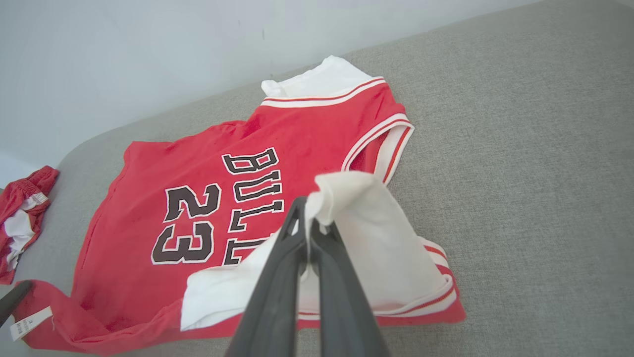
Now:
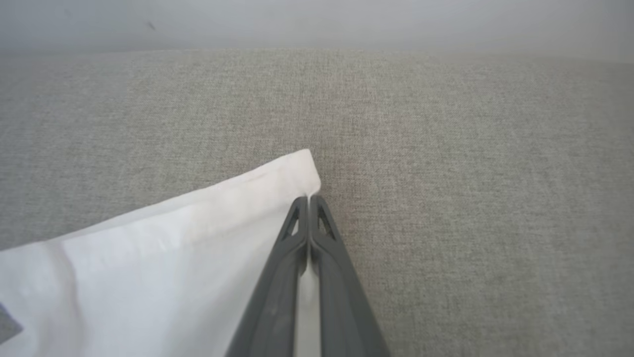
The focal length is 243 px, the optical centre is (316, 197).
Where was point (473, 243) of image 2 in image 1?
[420, 75]
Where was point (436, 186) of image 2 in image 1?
[405, 66]
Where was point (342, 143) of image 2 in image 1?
[368, 65]
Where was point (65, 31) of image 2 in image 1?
[228, 88]
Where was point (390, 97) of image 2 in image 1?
[386, 49]
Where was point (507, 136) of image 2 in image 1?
[435, 45]
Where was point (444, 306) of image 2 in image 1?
[409, 92]
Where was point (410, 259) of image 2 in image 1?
[396, 85]
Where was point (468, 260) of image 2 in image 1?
[418, 80]
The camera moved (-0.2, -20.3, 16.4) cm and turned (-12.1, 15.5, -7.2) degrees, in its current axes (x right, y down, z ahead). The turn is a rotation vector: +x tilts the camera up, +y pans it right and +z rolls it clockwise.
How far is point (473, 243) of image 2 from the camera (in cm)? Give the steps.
Match in image 1: (420, 75)
Lens distortion: small
Without the rotation = (420, 75) rotated by (12.1, -15.5, 7.2) degrees = (375, 28)
Disparity in y = 28 - 243 = -215 px
Pixels from centre = 28 - 197 = -169 px
Depth = (focal length * move down - pixels from centre * move ahead) / disparity = (243 * (-20.3) - (-169) * 16.4) / (-215) = (-4932.9 - (-2771.6)) / (-215) = -2161.3 / (-215) = 10.1 cm
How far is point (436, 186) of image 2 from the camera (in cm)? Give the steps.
Match in image 1: (405, 66)
Lens distortion: small
Without the rotation = (405, 66) rotated by (12.1, -15.5, 7.2) degrees = (363, 13)
Disparity in y = 13 - 186 = -173 px
Pixels from centre = 13 - 197 = -184 px
Depth = (focal length * move down - pixels from centre * move ahead) / disparity = (243 * (-20.3) - (-184) * 16.4) / (-173) = (-4932.9 - (-3017.6)) / (-173) = -1915.3 / (-173) = 11.1 cm
